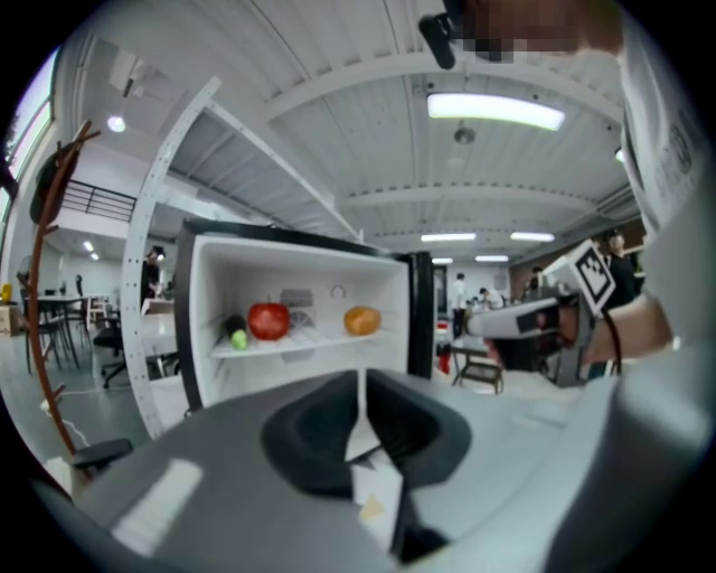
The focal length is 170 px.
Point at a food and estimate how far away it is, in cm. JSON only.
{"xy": [361, 321], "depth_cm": 33.5}
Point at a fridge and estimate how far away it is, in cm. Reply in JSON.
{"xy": [262, 257], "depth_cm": 26.3}
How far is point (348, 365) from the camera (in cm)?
50.0
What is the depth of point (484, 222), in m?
3.30
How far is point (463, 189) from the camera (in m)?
2.19
